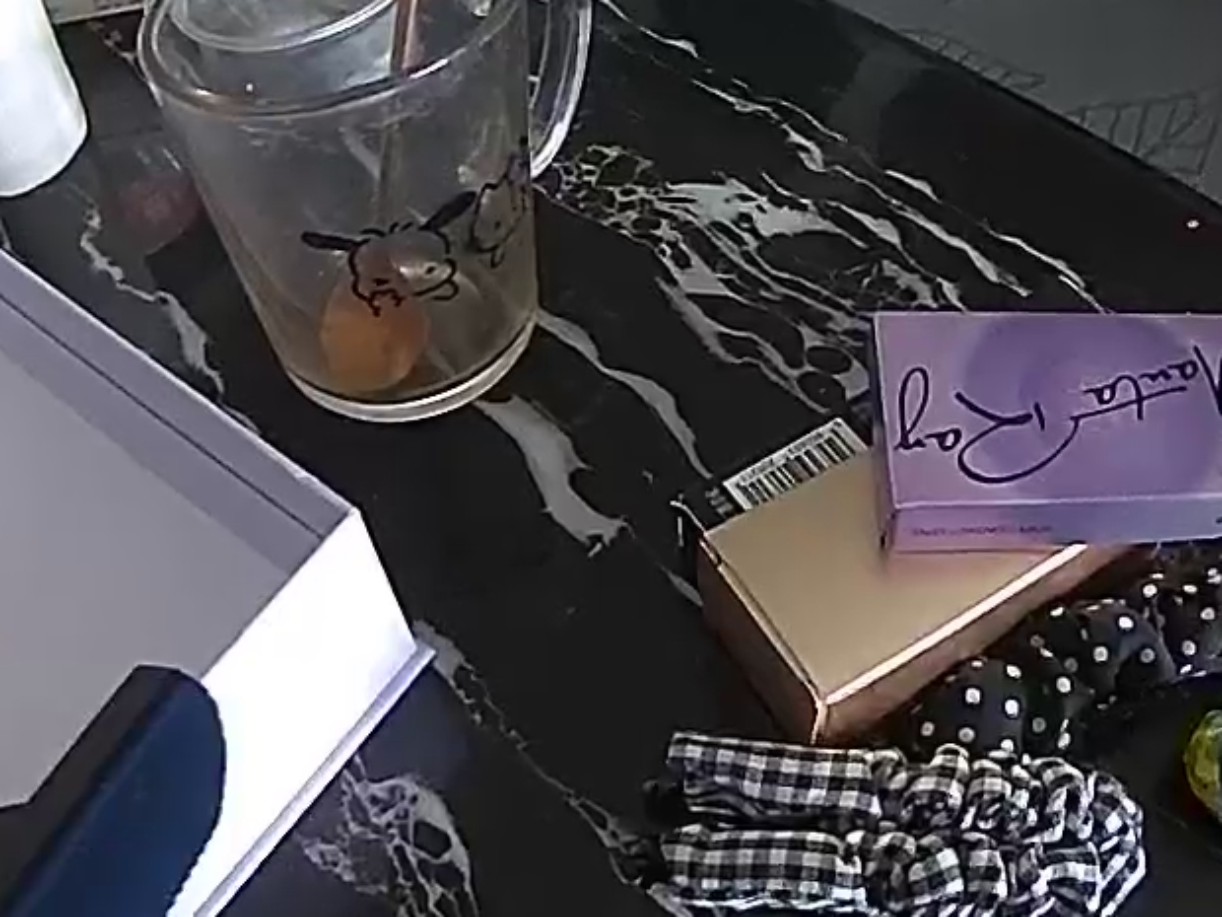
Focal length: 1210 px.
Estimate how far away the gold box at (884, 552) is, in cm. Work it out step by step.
Actual size ≈ 4.8 cm
Edge pixels: (826, 467), (960, 662)
Size in pixels = sqrt((960 - 826)^2 + (662 - 467)^2) = 237 px
Distance from the camera = focal length * actual size / size in pixels = 1210 * 4.8 / 237 = 24.5 cm
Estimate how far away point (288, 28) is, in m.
0.260
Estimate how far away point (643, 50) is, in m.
0.415
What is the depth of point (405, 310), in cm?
26.9
